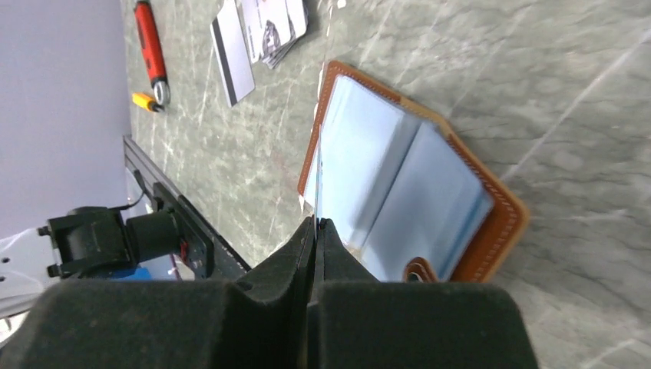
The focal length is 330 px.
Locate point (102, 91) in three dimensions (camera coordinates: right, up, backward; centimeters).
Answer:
(-41.5, 16.5, -59.7)

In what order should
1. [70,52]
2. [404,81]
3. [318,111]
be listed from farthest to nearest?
[70,52]
[318,111]
[404,81]

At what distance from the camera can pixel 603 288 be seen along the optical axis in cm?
13.1

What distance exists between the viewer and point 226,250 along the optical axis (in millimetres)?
390

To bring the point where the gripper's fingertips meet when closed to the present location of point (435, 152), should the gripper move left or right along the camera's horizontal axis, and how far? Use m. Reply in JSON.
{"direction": "right", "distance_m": 0.053}

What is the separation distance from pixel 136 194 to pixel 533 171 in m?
0.69

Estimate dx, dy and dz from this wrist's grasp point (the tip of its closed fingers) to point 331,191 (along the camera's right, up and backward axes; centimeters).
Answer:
(0.6, 1.3, -7.2)

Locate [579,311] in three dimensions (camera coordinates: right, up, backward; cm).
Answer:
(10.4, -5.4, -13.8)

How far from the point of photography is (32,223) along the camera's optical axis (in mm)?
610

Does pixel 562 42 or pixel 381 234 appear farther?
pixel 381 234

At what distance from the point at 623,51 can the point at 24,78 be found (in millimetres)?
723

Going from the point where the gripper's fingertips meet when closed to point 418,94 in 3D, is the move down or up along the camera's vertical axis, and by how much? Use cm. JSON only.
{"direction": "up", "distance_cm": 6.5}

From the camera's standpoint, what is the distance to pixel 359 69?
0.666 feet

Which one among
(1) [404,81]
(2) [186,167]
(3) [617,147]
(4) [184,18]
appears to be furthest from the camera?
(2) [186,167]

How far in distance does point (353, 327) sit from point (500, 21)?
15.6 centimetres

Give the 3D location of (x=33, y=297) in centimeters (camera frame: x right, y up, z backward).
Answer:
(-31.1, -12.0, -34.4)

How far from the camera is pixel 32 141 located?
55.9 centimetres

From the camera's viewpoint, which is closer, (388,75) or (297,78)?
(388,75)

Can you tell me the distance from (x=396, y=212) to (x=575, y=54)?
4.02 inches

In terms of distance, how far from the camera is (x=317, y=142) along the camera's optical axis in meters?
0.23

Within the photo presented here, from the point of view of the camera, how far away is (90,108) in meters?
0.59

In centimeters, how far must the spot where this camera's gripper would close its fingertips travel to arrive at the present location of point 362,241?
6.8

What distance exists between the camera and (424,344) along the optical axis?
29 mm

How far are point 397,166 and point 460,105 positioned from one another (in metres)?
0.04

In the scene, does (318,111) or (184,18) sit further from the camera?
(184,18)

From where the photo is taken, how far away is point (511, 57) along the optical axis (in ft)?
0.46

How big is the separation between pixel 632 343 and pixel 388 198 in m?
0.12
